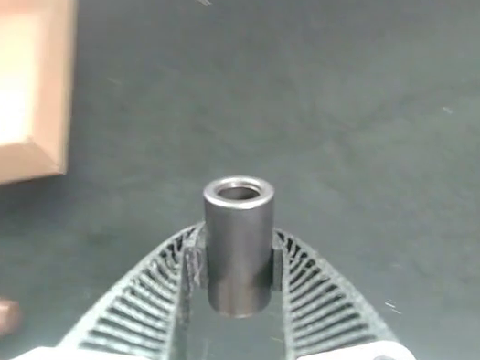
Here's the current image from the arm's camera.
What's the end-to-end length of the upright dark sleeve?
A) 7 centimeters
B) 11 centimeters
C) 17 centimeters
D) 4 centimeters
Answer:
D) 4 centimeters
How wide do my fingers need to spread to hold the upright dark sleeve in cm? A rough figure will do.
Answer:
2 centimeters
